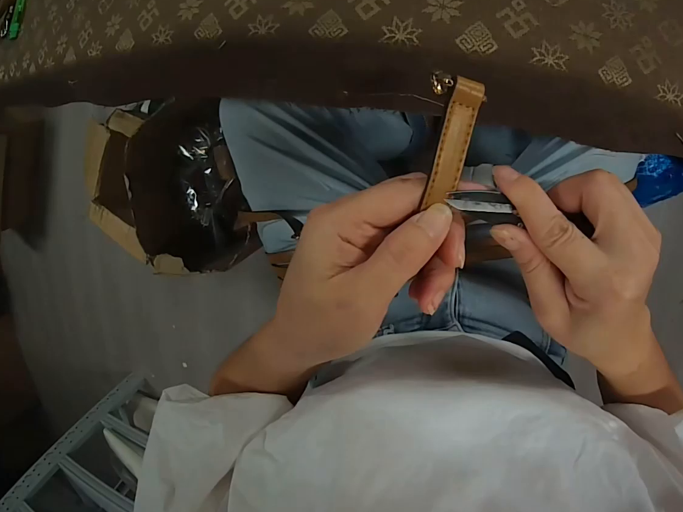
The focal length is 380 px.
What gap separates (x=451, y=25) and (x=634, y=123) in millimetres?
149

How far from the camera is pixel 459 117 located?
5.76 inches

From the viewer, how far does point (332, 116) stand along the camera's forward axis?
1.635ft

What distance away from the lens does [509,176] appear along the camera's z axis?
155 mm

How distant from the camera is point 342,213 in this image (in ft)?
0.537

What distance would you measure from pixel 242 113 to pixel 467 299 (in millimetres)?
359

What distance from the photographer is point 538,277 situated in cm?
16.3

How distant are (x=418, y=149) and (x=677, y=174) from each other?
0.650m

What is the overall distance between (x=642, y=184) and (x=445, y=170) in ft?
2.804

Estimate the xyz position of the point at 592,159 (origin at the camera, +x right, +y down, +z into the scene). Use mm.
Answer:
(276, -107, 339)

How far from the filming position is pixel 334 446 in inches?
7.68

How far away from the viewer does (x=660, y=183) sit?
0.647 m

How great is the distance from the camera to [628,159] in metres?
0.332

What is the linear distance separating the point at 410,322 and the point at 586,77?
0.867ft

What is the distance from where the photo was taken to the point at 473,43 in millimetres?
189

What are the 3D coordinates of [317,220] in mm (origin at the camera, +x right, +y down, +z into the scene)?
(-11, -16, 167)

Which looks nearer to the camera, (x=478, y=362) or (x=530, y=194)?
(x=530, y=194)

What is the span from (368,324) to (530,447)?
0.127 m

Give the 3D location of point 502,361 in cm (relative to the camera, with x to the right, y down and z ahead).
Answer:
(12.3, 8.5, 26.6)
